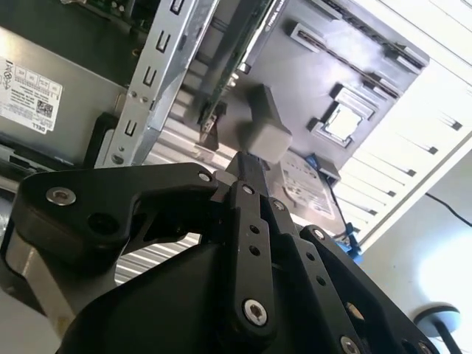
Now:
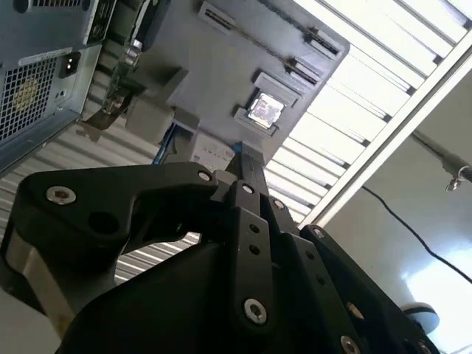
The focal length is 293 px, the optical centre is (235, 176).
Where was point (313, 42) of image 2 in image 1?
[399, 58]
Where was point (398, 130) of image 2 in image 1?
[469, 136]
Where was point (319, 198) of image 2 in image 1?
[382, 205]
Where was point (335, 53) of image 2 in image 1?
[420, 67]
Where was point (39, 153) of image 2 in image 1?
hidden
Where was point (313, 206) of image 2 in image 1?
[375, 213]
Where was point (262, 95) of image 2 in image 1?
[341, 109]
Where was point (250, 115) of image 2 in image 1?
[327, 128]
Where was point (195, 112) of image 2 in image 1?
hidden
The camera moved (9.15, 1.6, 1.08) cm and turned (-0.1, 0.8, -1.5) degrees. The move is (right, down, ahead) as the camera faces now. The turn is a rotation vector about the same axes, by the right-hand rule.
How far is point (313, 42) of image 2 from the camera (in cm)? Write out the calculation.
In image 1: (399, 58)
Lens distortion: small
With the camera's turn undone = (399, 58) rotated by (0.1, -0.8, 1.5) degrees = (397, 63)
Disparity in x = 397 - 313 = 84 px
Pixels from centre = 397 - 235 = 162 px
Depth = (focal length * move right - pixels from centre * move ahead) / disparity = (293 * 9.15 - 162 * 1.08) / 84 = (2680.95 - 174.96) / 84 = 2505.99 / 84 = 29.8 cm
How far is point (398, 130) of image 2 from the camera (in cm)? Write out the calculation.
In image 1: (469, 136)
Lens distortion: small
With the camera's turn undone = (469, 136) rotated by (0.1, -0.8, 1.5) degrees = (463, 142)
Disparity in x = 463 - 398 = 65 px
Pixels from centre = 463 - 235 = 228 px
Depth = (focal length * move right - pixels from centre * move ahead) / disparity = (293 * 9.15 - 228 * 1.08) / 65 = (2680.95 - 246.24) / 65 = 2434.71 / 65 = 37.5 cm
